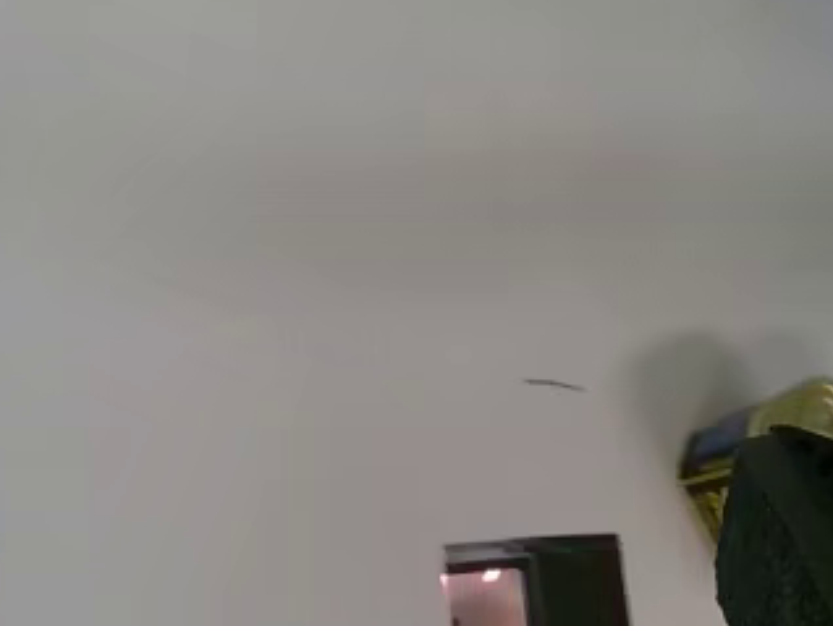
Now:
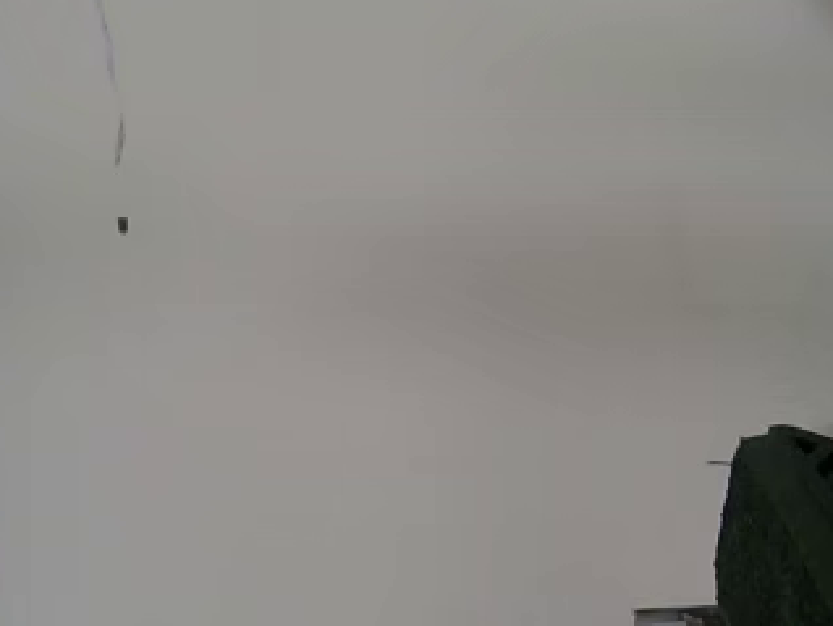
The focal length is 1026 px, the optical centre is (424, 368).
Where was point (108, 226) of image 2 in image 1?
out of view
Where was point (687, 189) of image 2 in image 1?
[512, 79]
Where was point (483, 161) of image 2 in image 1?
[281, 40]
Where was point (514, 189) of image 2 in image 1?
[318, 74]
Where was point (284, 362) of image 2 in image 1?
[41, 277]
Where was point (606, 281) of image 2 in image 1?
[421, 181]
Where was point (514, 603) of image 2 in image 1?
[316, 546]
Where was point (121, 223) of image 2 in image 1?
out of view
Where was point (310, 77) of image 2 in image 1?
out of view
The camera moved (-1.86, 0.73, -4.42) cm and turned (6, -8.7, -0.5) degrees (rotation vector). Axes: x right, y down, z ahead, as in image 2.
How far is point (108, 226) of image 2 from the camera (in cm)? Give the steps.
In image 1: out of view, so can't triangulate
Depth by eye ≈ 38.5 cm
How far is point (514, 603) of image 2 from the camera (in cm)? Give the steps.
In image 1: (316, 546)
Lens distortion: small
With the camera's turn undone = (316, 546) rotated by (-6, 8.7, 0.5) degrees = (470, 658)
Shift in y = 658 - 603 = 55 px
Pixels from centre = 658 - 368 = 290 px
Depth = (focal length × move down - pixels from centre × move ahead) / shift = (1026 × 0.73 - 290 × (-4.42)) / 55 = (748.98 - (-1281.8)) / 55 = 2030.78 / 55 = 36.9 cm
